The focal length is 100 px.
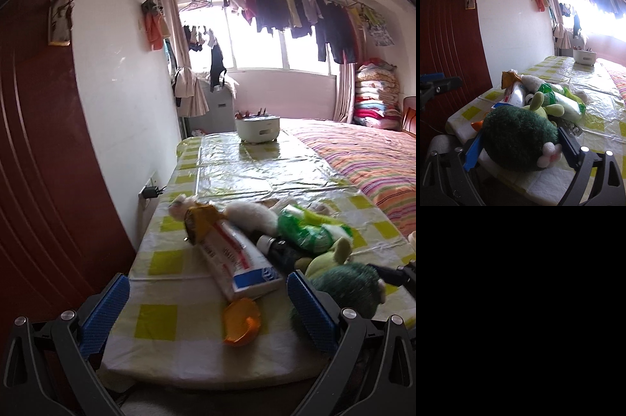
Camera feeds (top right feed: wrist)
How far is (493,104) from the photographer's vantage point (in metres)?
0.308

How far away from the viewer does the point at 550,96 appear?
0.548 ft

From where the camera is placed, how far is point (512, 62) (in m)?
0.758

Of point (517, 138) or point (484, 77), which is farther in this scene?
point (484, 77)

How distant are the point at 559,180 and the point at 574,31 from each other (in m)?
2.179

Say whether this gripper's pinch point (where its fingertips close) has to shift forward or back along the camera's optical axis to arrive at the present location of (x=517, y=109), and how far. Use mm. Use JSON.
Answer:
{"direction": "back", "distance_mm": 23}

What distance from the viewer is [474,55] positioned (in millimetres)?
339

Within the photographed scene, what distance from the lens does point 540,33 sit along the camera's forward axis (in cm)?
100.5

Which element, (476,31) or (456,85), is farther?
(476,31)

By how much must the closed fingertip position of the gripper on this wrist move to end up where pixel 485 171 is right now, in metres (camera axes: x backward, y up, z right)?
(-0.012, -0.091, -0.069)

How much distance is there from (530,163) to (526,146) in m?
0.020

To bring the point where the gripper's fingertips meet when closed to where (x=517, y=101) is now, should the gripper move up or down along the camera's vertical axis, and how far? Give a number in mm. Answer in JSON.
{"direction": "up", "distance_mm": 42}

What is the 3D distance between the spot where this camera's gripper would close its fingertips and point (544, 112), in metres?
0.044

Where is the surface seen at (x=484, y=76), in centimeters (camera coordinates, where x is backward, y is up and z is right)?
(-41.1, 12.1, -17.6)

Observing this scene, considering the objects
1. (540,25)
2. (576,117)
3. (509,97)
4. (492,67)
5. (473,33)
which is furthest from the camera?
(540,25)

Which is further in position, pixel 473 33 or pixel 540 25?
pixel 540 25

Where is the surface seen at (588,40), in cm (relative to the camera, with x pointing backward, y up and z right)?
(-168.5, 158.9, 169.7)

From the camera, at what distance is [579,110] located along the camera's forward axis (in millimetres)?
163

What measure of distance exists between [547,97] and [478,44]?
37.0 centimetres

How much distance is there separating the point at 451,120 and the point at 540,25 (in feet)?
4.452

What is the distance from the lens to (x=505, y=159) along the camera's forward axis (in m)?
0.089

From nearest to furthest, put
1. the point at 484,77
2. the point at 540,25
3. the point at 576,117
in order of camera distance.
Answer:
1. the point at 576,117
2. the point at 484,77
3. the point at 540,25

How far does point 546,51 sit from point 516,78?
4.003ft

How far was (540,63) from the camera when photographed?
69.7 centimetres

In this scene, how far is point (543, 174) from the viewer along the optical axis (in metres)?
0.123

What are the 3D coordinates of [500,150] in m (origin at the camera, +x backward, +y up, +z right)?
(-0.089, -0.048, -0.022)

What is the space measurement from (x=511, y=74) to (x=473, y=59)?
0.199m
